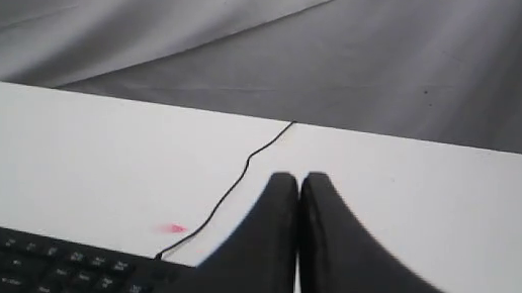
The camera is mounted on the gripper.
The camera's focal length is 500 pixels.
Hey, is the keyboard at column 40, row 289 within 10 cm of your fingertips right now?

No

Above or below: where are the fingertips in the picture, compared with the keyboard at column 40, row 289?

Above

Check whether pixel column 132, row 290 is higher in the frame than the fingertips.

No

